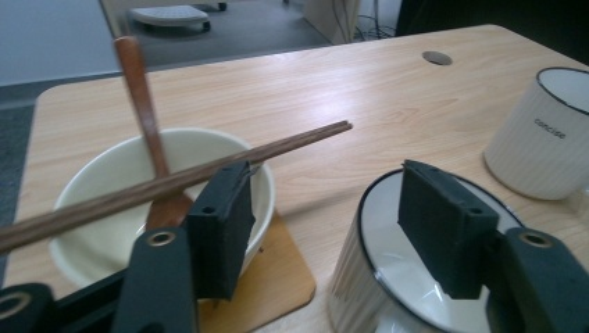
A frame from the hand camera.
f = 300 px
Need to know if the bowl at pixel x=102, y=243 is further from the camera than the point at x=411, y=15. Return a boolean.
False
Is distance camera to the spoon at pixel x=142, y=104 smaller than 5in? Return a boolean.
False
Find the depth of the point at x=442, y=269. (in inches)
3.1
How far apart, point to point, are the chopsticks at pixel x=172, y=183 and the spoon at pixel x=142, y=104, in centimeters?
7.1
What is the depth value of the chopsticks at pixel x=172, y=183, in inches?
6.8
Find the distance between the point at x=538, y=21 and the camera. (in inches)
46.3
